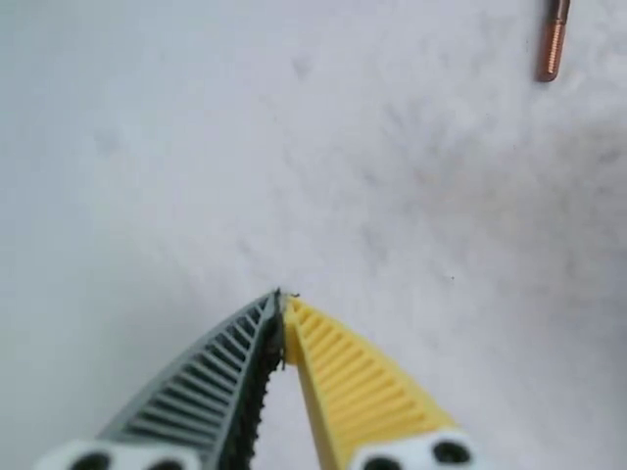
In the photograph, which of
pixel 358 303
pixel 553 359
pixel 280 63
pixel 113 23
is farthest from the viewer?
pixel 113 23

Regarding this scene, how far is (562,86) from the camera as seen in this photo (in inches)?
8.77

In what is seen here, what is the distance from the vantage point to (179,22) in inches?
12.13

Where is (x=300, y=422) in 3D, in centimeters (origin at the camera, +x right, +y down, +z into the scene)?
(-0.8, 9.5, 22.6)

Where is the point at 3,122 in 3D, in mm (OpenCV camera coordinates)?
(-240, -86, 340)

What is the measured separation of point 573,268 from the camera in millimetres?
204

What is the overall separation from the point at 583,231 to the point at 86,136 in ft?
1.016

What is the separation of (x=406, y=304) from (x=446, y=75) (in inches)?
4.96

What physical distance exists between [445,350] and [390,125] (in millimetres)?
122

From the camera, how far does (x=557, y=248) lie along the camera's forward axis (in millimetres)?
208

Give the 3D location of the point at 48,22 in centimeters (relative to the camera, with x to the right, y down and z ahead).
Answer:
(-21.2, -16.9, 35.1)

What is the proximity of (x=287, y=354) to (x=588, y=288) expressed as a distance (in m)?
0.154

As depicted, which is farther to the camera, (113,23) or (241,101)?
(113,23)

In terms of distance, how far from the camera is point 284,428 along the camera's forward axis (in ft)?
0.747

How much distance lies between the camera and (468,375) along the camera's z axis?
208mm

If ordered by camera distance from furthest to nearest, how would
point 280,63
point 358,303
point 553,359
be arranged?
point 280,63
point 358,303
point 553,359

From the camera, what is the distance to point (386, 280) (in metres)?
0.228

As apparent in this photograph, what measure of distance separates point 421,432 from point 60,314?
27.3 cm

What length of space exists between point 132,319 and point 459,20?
10.09 inches

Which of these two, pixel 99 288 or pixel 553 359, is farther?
pixel 99 288

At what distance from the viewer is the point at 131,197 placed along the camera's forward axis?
287 mm

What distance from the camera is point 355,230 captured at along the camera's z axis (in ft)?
0.784

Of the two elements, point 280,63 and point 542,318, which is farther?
point 280,63
